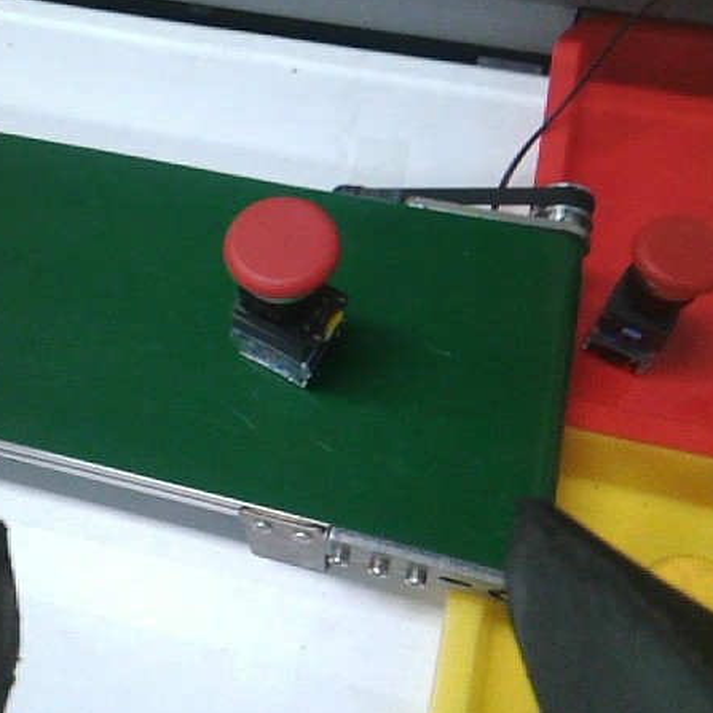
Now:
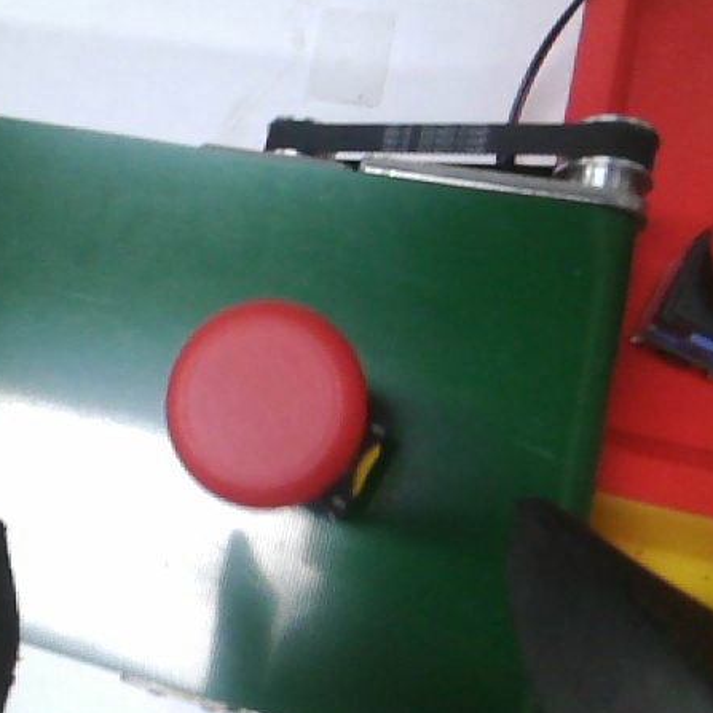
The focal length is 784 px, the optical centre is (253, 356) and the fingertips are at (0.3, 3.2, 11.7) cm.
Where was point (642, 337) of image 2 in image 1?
[590, 340]
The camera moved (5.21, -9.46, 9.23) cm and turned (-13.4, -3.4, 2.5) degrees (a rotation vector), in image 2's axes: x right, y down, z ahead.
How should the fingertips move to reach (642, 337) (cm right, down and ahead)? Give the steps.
Match in image 1: (590, 340)
Lens distortion: small
Corrected for the turn = (590, 340) rotated by (13.4, 3.4, -2.5) degrees = (655, 132)
Disparity in y = 132 − 337 = -205 px
Pixels from centre = 132 − 356 = -224 px
Depth = (focal length × move down − pixels from centre × move ahead) ÷ disparity = (784 × (-9.46) − (-224) × 9.23) ÷ (-205) = (-7416.64 − (-2067.52)) ÷ (-205) = -5349.12 ÷ (-205) = 26.1 cm
Right of the camera ≈ 12.8 cm
Down from the camera ≈ -0.6 cm
Offset = (right, down, depth) − fingertips = (12.8, -0.6, 26.1) − (0.3, 3.2, 11.7) = (12.5, -3.8, 14.4) cm
Would closing now pinch that exact spot? no
